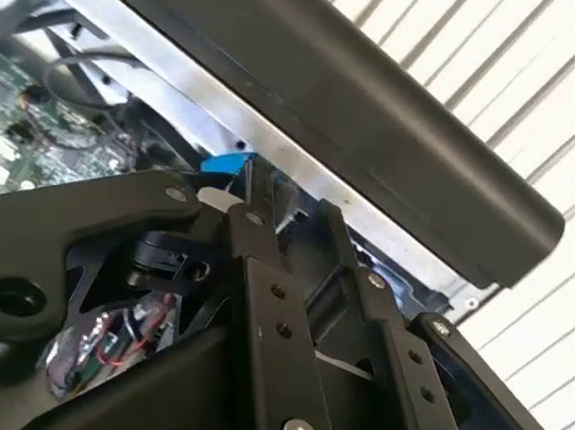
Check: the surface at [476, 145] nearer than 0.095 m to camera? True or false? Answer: False
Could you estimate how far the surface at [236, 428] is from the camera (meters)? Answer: Around 0.071 m
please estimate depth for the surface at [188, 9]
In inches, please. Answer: Around 5.7 in
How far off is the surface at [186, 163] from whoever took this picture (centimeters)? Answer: Around 32.5 cm
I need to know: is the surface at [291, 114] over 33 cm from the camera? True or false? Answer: False
